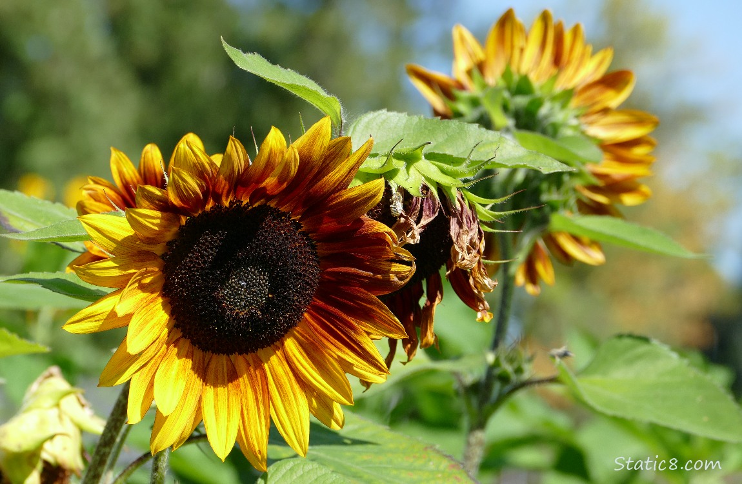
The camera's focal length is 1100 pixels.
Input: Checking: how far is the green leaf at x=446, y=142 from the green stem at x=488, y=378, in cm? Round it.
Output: Approximately 26 cm.
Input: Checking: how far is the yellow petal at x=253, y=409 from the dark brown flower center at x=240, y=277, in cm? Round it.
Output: Approximately 5 cm.
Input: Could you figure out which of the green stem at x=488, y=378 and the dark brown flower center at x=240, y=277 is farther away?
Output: The green stem.
